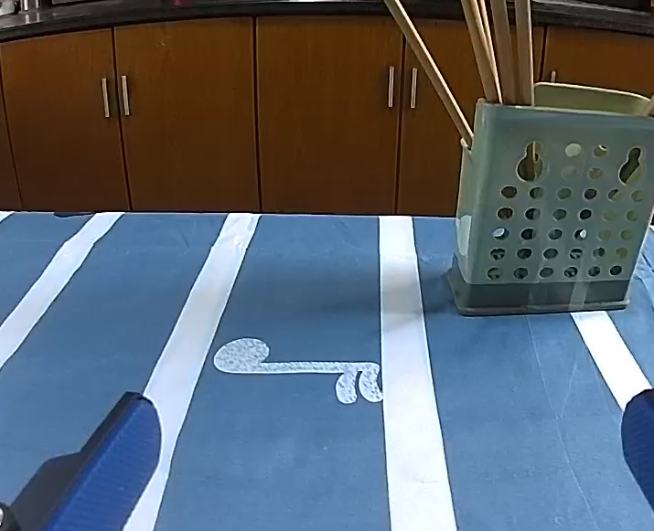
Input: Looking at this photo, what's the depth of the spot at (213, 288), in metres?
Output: It's 0.396 m away.
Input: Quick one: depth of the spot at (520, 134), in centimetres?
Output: 29.9 cm.
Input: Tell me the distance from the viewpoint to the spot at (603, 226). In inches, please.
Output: I'd estimate 13.1 in.
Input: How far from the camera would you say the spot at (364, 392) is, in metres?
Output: 0.304 m, roughly.
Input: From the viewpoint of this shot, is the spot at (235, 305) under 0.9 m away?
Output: yep
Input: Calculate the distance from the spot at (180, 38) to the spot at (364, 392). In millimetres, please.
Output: It's about 1281 mm.
